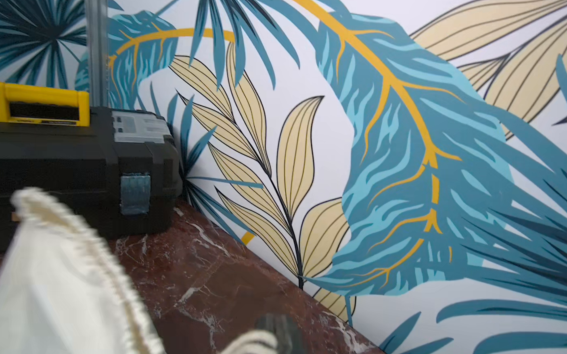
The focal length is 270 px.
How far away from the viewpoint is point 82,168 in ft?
1.40

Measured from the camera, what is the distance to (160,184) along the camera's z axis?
496 millimetres

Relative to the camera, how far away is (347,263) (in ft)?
1.66

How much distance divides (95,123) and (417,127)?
0.55 meters

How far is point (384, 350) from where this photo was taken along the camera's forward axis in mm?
515

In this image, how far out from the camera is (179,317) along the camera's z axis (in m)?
0.43

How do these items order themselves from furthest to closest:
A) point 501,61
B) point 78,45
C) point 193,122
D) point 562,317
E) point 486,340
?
point 78,45 → point 193,122 → point 486,340 → point 562,317 → point 501,61

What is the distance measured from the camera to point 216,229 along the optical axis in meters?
0.62

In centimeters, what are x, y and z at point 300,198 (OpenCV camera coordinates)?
(3.1, 3.7, 52.0)

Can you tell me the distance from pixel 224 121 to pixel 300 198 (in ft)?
0.71

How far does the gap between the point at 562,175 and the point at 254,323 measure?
18.44 inches

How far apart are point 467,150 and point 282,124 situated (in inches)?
11.19

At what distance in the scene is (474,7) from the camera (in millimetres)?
338

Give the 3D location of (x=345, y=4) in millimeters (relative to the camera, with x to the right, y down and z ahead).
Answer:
(90, -236, 401)

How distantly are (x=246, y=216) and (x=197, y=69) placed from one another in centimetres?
30.8

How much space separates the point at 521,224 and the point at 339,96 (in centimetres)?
29.6

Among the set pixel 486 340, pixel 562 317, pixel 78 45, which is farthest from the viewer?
pixel 78 45

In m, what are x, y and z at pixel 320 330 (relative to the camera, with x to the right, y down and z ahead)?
(0.064, 0.255, 0.490)

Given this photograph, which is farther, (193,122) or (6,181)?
(193,122)

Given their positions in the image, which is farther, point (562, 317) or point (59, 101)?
point (59, 101)

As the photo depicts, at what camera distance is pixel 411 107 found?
39.7 cm

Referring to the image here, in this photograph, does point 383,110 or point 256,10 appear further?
point 256,10

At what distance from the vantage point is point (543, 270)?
375 millimetres
